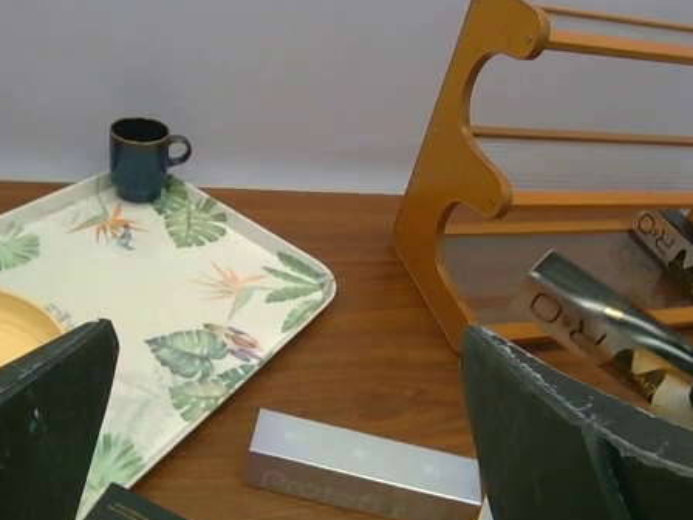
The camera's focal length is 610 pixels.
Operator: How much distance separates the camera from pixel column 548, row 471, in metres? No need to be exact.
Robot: 0.10
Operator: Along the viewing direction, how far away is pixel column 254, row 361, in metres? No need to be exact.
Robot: 0.53
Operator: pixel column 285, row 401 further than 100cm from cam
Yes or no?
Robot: no
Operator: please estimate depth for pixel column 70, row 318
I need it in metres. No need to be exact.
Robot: 0.52
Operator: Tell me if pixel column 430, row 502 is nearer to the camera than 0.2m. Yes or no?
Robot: no
